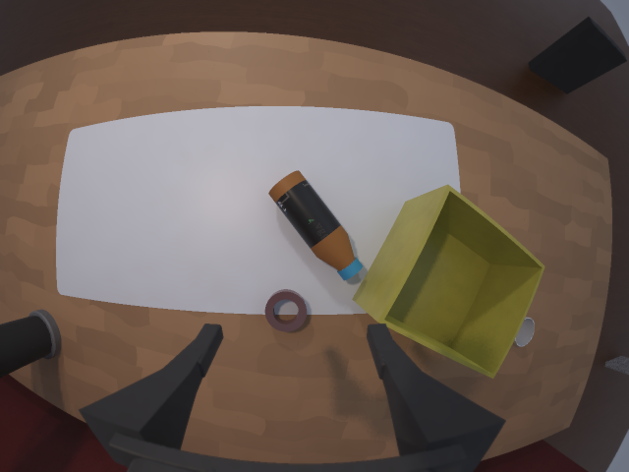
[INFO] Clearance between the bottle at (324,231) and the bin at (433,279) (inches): 0.7
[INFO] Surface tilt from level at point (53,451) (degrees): 90
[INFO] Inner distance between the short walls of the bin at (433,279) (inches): 6.7
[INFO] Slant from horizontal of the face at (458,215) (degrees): 90
